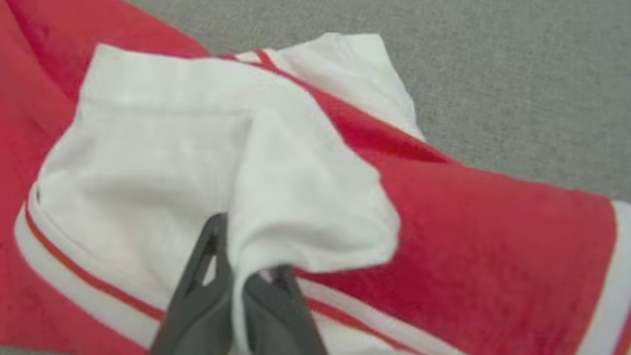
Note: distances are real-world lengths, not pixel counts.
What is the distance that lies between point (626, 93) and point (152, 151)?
0.714 ft

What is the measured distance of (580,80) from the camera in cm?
23.7

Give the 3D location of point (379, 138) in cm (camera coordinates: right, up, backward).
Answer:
(2.1, 1.3, -16.6)

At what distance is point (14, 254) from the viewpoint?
0.147 m

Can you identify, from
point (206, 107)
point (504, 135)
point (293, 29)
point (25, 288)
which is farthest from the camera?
point (293, 29)

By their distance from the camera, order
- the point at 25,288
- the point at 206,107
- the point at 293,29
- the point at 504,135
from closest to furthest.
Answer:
1. the point at 206,107
2. the point at 25,288
3. the point at 504,135
4. the point at 293,29

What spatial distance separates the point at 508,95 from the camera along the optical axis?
8.86 inches

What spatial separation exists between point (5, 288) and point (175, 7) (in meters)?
0.164

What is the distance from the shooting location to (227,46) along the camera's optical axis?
0.222 m

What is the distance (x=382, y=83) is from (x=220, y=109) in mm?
93

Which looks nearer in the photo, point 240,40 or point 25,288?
point 25,288

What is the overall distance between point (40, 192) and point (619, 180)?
218mm

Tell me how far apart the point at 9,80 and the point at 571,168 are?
9.14 inches

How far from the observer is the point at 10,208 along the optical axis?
0.520 feet

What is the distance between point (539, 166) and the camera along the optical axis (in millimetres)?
205

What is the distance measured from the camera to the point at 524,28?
25.6 cm

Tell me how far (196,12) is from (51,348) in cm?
17.6

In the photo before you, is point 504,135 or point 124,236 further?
point 504,135

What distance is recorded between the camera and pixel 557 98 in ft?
0.745

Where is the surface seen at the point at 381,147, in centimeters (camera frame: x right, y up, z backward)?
(2.2, 1.0, -16.6)

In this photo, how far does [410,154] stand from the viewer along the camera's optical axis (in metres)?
0.166

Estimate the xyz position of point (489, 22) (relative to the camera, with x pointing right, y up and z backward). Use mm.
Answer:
(86, 78, -254)

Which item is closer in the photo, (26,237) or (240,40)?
(26,237)
